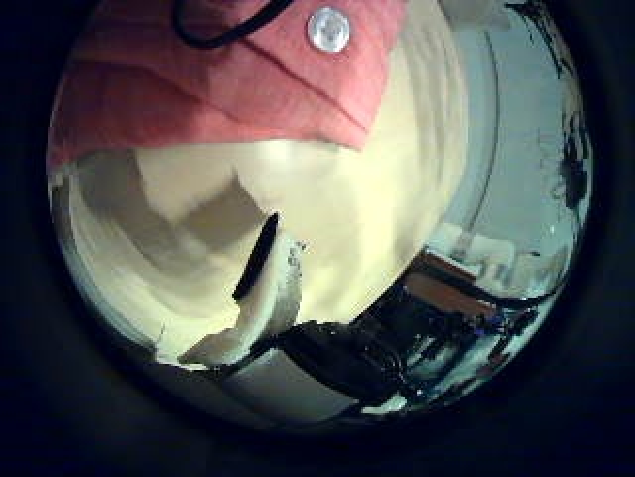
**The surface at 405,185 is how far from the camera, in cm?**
Looking through the camera, the surface at 405,185 is about 14.9 centimetres away.

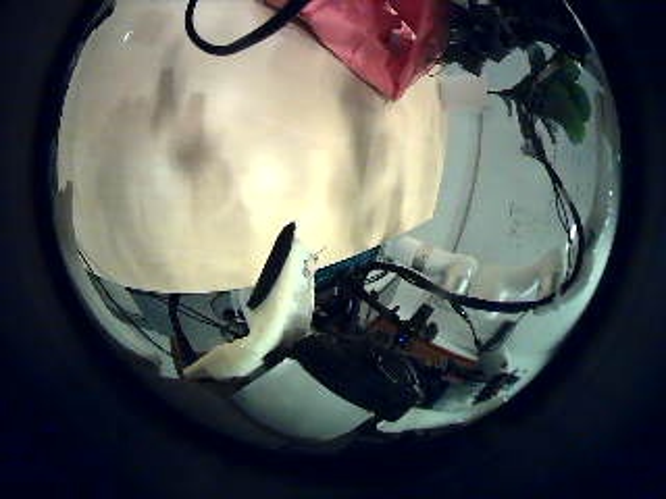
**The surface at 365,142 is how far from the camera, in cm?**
Looking through the camera, the surface at 365,142 is about 30.3 centimetres away.

